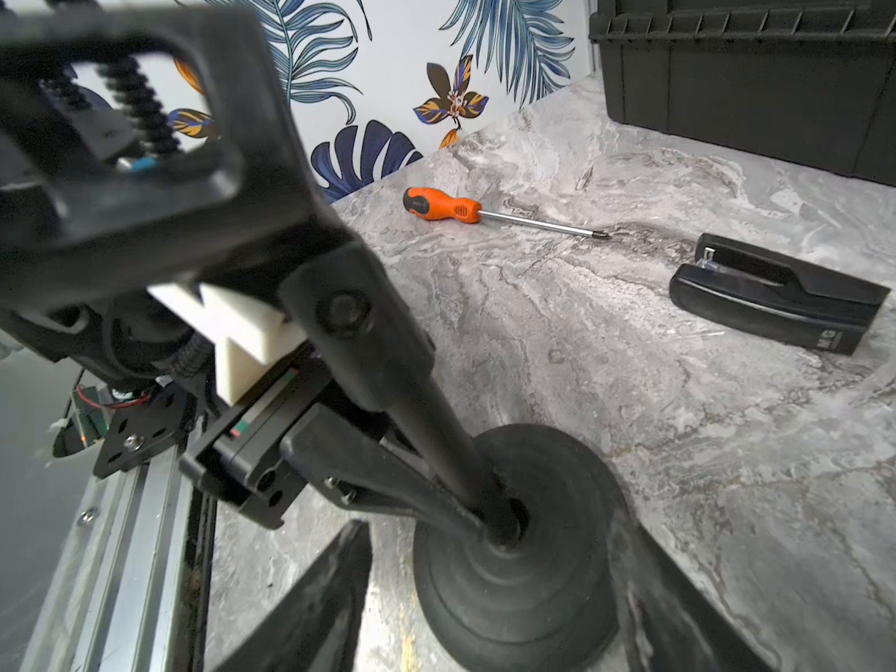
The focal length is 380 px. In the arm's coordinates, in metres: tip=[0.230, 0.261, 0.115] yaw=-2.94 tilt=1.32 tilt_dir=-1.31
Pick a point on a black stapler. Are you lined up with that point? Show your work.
Black stapler: at (763, 293)
Spot straight below the gripper: (550, 640)
Error right in the image ≈ 0.145 m
Error up in the image ≈ 0.144 m
Image right, in the arm's axes = (cos(yaw), sin(yaw)) = (cos(-2.94), sin(-2.94)) = (-0.980, -0.200)
Image up, in the arm's axes = (-sin(yaw), cos(yaw)) = (0.200, -0.980)
Move = error right · image right + error up · image up = 0.145 · (-0.980, -0.200) + 0.144 · (0.200, -0.980) = (-0.113, -0.170) m
Target = tip + move = (0.230, 0.261) + (-0.113, -0.170) = (0.117, 0.091) m
Distance to move = √((-0.113)² + (-0.170)²) = 0.204 m
Lined up (within 0.02 m)? 0.204 ≥ 0.02, so no
